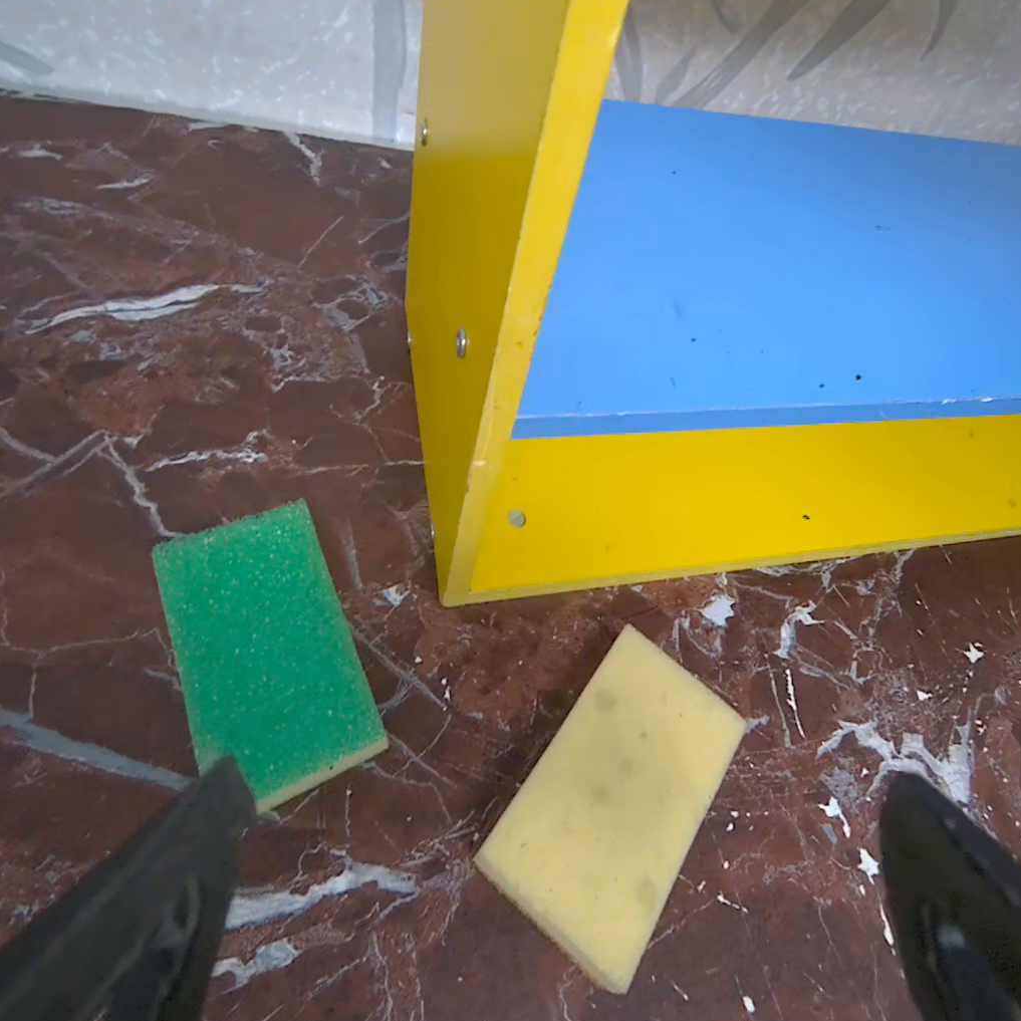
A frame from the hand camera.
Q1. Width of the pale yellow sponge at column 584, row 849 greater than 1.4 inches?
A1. Yes.

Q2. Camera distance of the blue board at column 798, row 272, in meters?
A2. 0.316 meters.

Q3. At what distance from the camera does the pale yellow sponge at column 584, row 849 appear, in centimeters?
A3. 27.0 centimeters.

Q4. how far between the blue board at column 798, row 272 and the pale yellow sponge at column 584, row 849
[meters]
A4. 0.251 meters.

